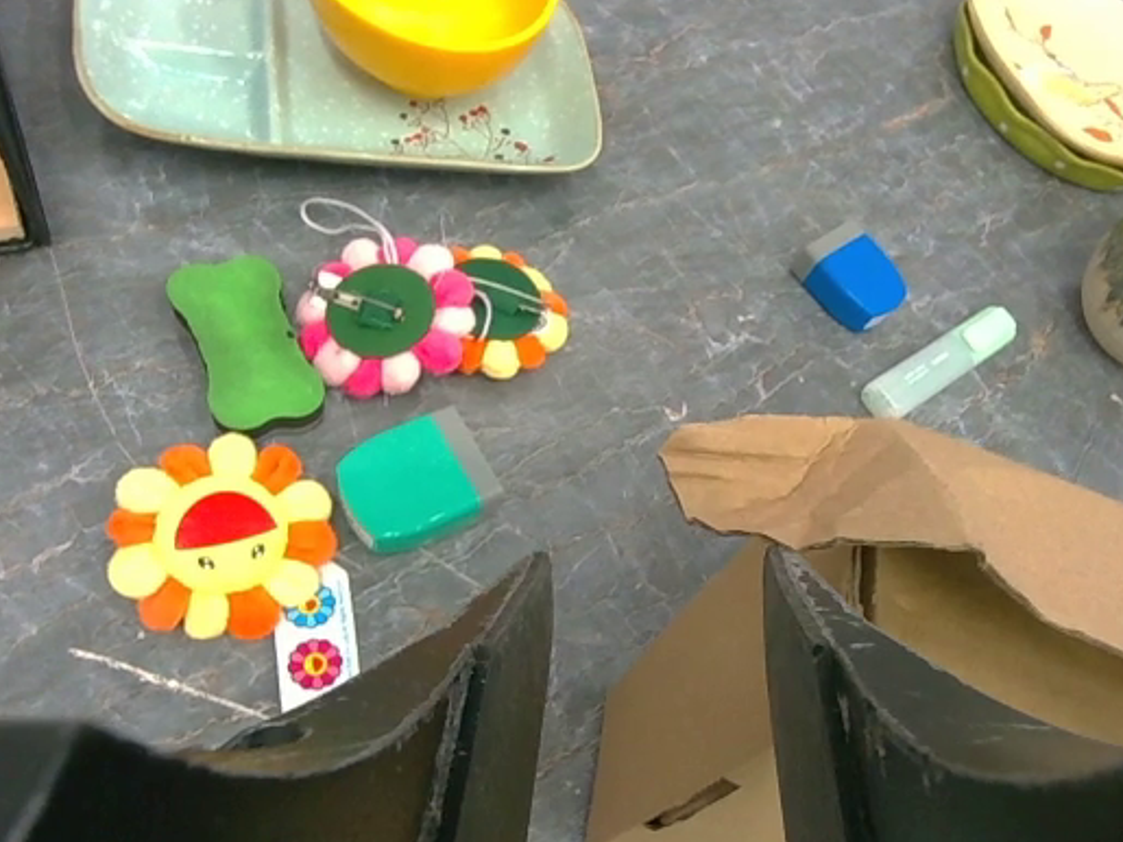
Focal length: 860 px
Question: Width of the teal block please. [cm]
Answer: 5 cm

